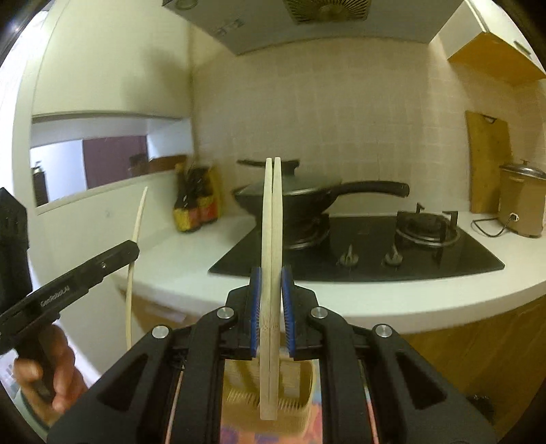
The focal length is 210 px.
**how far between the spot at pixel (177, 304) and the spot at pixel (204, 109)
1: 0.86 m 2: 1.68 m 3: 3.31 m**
1

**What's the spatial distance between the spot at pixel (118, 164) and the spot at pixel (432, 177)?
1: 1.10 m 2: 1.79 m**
2

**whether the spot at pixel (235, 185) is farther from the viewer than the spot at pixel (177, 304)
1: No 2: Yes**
2

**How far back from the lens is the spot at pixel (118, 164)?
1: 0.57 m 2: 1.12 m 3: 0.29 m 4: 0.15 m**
2

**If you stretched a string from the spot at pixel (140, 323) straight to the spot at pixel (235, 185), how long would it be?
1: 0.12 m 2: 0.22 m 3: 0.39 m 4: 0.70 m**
4

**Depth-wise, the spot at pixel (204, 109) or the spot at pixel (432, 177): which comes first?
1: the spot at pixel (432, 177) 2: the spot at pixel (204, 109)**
1

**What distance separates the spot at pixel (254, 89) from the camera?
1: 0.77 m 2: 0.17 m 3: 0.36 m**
1

